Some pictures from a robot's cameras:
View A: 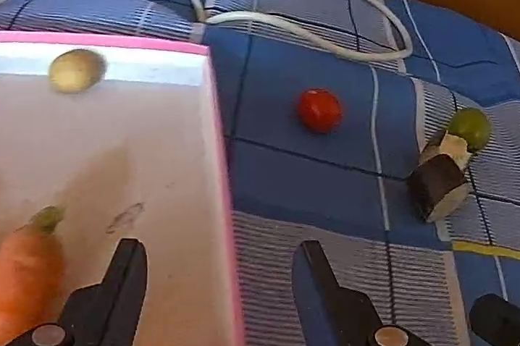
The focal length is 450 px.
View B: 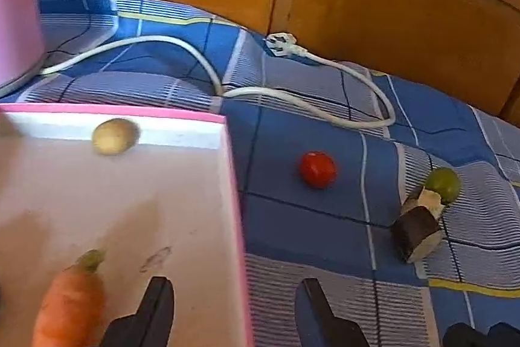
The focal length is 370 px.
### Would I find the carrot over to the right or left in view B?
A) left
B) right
A

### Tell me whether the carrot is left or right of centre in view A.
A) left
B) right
A

